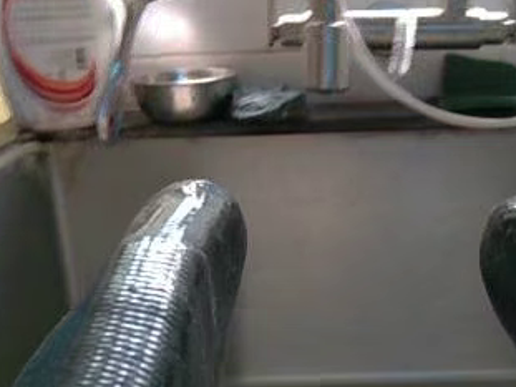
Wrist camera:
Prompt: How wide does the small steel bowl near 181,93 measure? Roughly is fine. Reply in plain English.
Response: I'd estimate 71 mm.

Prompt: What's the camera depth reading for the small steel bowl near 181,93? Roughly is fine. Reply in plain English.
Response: Roughly 498 mm from the viewpoint.

